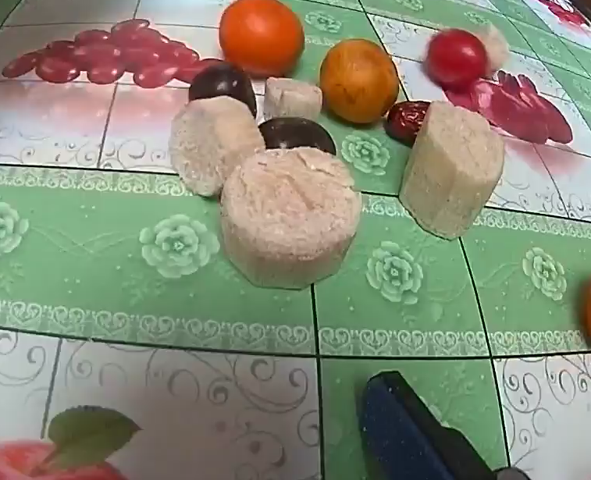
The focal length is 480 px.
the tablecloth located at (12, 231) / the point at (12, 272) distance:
15 mm
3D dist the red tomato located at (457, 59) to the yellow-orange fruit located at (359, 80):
73 mm
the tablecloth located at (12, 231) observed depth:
122 mm
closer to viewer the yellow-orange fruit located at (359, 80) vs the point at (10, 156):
The point at (10, 156)
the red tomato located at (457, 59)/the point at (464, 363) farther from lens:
The red tomato located at (457, 59)
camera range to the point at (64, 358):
105 mm
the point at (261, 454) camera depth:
104 mm
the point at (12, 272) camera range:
115 mm
